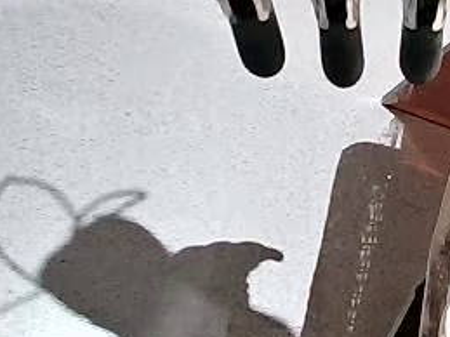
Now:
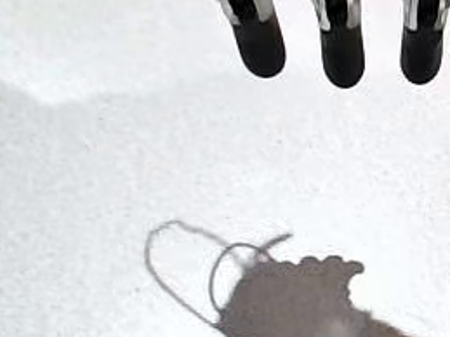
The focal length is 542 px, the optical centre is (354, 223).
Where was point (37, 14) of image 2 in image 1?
out of view
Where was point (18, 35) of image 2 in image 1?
out of view
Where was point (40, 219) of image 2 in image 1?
out of view
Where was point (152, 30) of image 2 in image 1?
out of view
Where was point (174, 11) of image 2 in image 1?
out of view
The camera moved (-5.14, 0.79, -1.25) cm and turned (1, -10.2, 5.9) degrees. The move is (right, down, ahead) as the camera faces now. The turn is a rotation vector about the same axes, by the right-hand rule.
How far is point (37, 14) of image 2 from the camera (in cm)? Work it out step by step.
In image 1: out of view, so can't triangulate
Estimated depth ~ 57.5 cm
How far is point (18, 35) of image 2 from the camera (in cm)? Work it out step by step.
In image 1: out of view, so can't triangulate
Estimated depth ~ 56.6 cm
